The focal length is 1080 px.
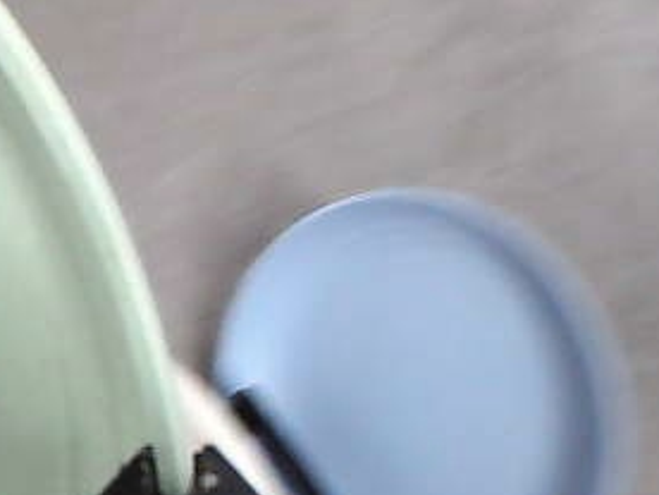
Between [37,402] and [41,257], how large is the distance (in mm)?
23

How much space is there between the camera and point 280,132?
0.710 m

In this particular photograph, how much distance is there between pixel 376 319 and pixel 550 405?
0.282ft

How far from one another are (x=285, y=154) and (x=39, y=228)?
556mm

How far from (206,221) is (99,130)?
9.5cm

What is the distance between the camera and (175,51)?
2.397 feet

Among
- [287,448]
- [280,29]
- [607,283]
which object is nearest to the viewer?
[287,448]

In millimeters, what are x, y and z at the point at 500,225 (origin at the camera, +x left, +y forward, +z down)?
(-72, 477, -9)

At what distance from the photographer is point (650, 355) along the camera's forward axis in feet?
2.208

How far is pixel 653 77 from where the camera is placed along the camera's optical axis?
808 mm

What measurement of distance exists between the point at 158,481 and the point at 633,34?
77.2 cm

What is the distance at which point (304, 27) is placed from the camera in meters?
0.769

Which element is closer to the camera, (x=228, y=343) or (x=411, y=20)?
(x=228, y=343)

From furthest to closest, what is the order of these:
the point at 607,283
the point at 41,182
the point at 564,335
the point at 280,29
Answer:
1. the point at 280,29
2. the point at 607,283
3. the point at 564,335
4. the point at 41,182

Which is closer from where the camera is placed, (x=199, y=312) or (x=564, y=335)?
(x=564, y=335)

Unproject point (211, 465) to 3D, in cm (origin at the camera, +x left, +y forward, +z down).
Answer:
(1.3, 12.2, 2.5)

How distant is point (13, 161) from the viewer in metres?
0.145

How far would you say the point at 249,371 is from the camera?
0.530 metres

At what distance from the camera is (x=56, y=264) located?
14.8 centimetres

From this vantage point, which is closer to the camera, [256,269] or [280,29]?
[256,269]

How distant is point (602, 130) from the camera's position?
30.32 inches

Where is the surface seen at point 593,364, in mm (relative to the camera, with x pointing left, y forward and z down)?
(-106, 462, 48)

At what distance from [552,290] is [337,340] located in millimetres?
104
